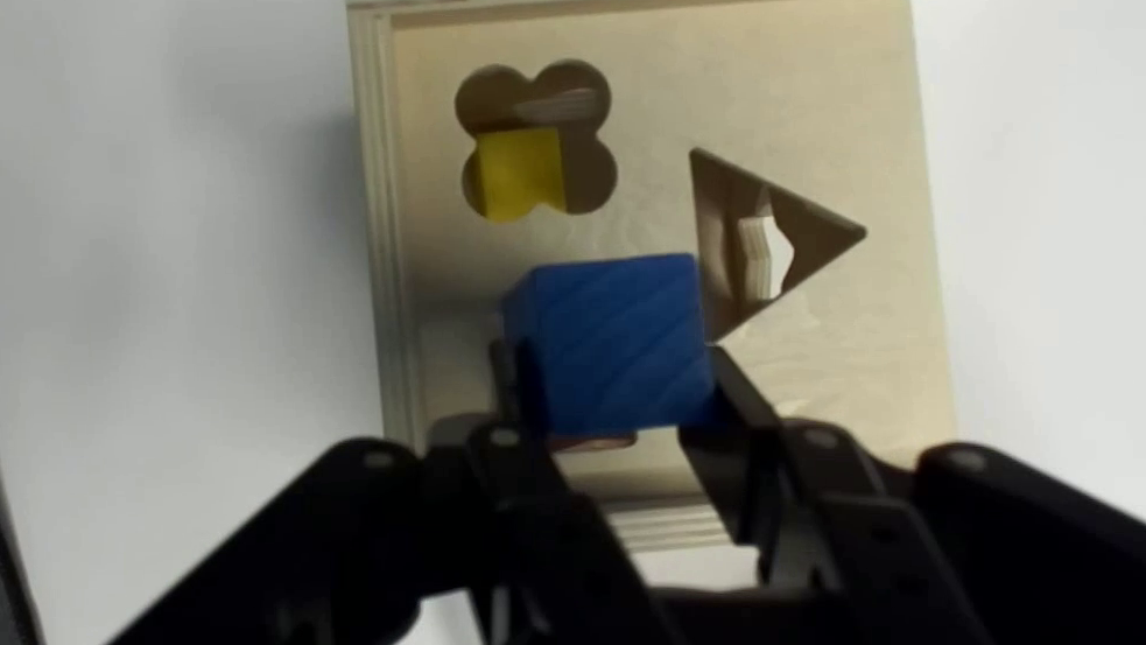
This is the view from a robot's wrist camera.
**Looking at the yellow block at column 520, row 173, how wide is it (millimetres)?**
approx. 21 mm

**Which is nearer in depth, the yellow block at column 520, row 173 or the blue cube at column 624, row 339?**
the blue cube

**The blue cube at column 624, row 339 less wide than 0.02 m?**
no

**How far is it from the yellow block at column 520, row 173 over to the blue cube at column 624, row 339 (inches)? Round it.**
approx. 3 in

